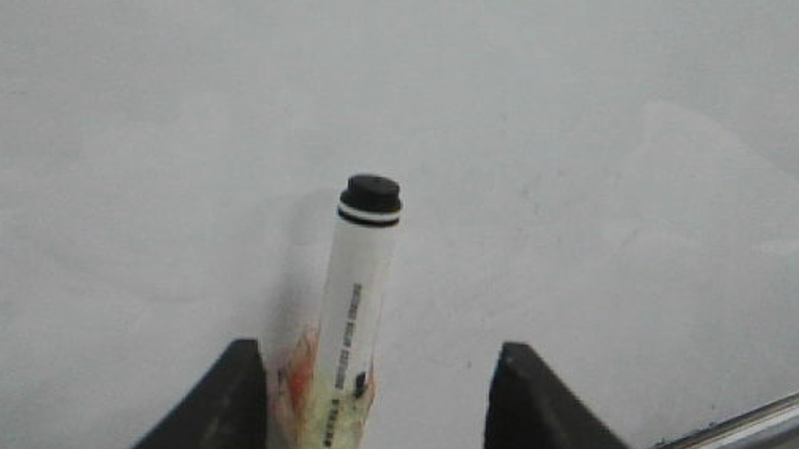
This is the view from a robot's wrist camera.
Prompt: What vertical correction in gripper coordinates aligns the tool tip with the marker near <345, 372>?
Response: down: 42mm

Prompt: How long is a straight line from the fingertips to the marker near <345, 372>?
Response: 79mm

